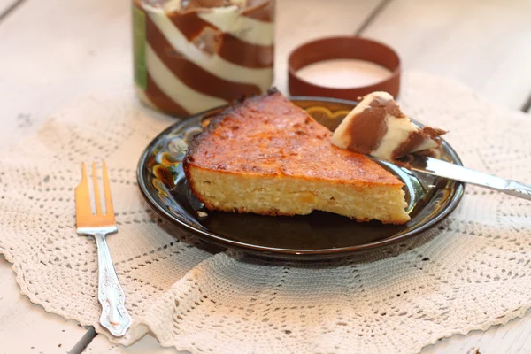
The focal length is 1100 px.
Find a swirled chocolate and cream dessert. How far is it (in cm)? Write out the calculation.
Location: (384, 130)
Edges: (341, 123), (440, 140)
Size in pixels = √((440 − 341)² + (140 − 123)²) = 100 px
True size ≈ 5.5 cm
Depth = focal length × true size / size in pixels = 1100 × 5.5 / 100 = 60.5 cm
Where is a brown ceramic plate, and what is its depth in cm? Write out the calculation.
Location: (296, 227)
Edges: (140, 188), (448, 214)
Size in pixels = √((448 − 140)² + (214 − 188)²) = 309 px
True size ≈ 16.3 cm
Depth = focal length × true size / size in pixels = 1100 × 16.3 / 309 = 58.0 cm
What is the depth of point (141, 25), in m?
0.678
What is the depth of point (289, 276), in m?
0.565
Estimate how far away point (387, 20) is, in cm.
83.2
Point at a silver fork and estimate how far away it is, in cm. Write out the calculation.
Location: (103, 256)
Edges: (84, 164), (118, 335)
Size in pixels = √((118 − 84)² + (335 − 164)²) = 174 px
True size ≈ 8.9 cm
Depth = focal length × true size / size in pixels = 1100 × 8.9 / 174 = 56.3 cm
